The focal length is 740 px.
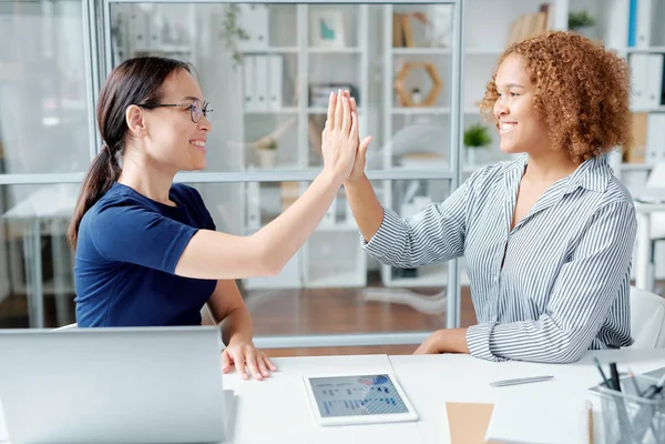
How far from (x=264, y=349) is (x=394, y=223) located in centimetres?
140

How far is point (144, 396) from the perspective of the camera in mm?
1165

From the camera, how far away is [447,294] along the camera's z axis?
3266 mm

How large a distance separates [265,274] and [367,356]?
1.00 feet

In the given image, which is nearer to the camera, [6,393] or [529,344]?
[6,393]

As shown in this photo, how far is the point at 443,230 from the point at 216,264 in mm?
789

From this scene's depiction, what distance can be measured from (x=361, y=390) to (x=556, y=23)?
396 centimetres

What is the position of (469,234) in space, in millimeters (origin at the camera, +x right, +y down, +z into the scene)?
(370, 34, 2006)

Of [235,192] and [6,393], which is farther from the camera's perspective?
[235,192]

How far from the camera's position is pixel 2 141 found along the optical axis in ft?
10.2

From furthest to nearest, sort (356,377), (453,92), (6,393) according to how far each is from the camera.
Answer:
(453,92) → (356,377) → (6,393)

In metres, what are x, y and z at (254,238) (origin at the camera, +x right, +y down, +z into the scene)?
(-0.15, 0.03, 1.46)

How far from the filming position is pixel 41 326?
3.14m

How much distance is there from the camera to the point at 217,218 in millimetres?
3195

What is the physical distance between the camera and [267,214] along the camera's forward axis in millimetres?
3232

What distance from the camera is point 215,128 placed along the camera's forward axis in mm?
3166

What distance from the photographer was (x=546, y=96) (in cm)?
180

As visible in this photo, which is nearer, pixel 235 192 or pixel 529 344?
pixel 529 344

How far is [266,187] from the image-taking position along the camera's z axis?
3191 mm

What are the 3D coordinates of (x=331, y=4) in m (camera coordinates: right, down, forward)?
(0.00, -0.89, 3.06)

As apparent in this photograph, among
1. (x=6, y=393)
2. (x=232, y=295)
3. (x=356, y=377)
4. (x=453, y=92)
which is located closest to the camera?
(x=6, y=393)

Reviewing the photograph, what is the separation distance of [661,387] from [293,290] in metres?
2.29

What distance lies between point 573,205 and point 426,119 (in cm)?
154
